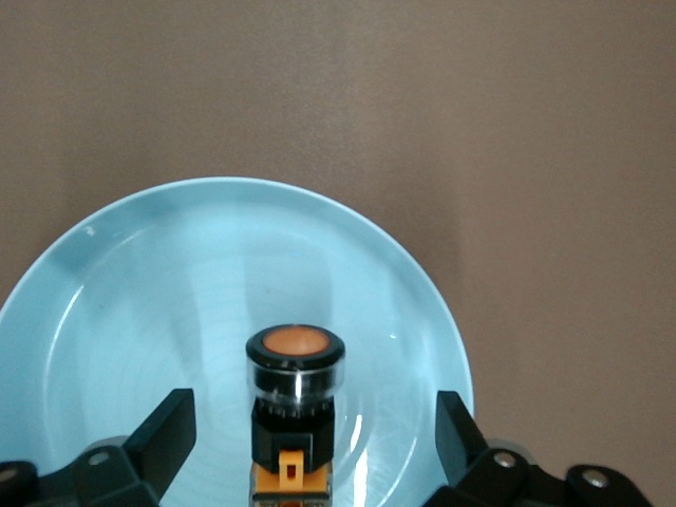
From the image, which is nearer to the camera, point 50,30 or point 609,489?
point 609,489

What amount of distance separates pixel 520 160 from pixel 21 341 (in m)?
0.213

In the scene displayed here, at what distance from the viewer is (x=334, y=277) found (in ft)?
0.548

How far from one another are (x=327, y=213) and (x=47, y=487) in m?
0.116

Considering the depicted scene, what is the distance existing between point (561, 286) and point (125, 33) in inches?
8.32

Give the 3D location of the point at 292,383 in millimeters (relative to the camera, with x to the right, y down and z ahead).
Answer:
(-16, 40, 131)

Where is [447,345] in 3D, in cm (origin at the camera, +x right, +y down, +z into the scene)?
(4.3, 3.5, 16.4)

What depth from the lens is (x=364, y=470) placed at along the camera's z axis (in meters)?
0.173

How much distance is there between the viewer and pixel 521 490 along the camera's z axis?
0.094 m

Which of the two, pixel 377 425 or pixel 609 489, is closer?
pixel 609 489

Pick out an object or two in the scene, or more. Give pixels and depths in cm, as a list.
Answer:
- blue plate [158, 275]: 16.3 cm
- orange switch [296, 393]: 13.2 cm

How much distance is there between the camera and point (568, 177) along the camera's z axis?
17.8cm

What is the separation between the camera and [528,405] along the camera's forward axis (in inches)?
7.23

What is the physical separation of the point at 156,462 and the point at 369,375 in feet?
0.276

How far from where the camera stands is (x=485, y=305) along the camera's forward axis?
17.9 cm

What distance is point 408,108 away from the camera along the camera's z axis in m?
0.171

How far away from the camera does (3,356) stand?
0.497ft

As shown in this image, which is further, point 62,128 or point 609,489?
point 62,128
